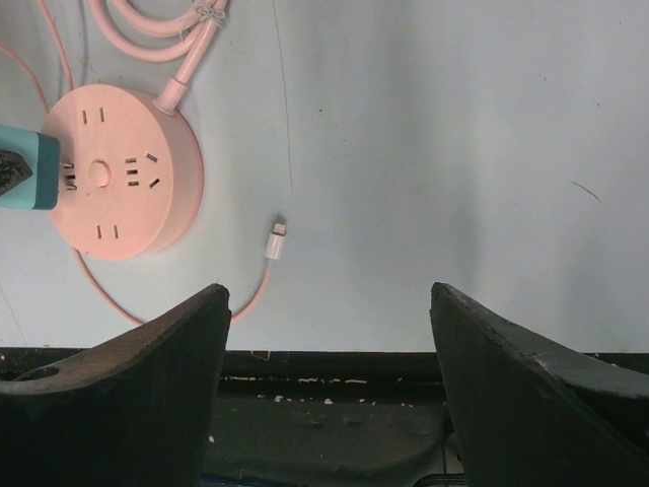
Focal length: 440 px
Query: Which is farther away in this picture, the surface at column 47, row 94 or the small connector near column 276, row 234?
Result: the surface at column 47, row 94
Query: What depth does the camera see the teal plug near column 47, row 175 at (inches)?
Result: 9.4 inches
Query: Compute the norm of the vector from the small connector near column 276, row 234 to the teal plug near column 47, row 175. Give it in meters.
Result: 0.128 meters
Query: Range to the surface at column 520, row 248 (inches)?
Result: 8.4 inches
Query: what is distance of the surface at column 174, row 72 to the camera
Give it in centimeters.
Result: 25.8 centimeters
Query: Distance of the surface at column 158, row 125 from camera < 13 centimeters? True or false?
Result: false
